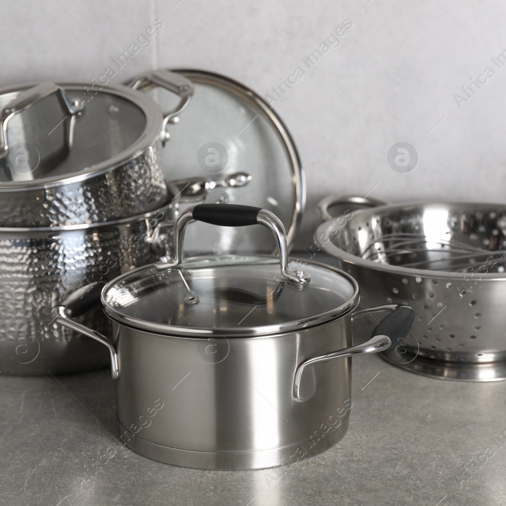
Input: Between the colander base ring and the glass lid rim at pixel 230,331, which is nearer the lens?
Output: The glass lid rim
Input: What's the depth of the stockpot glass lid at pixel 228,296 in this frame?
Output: 76.8 cm
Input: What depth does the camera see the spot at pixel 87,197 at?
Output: 84.5 cm
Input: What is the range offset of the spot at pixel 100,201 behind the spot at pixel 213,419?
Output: 12.2 cm
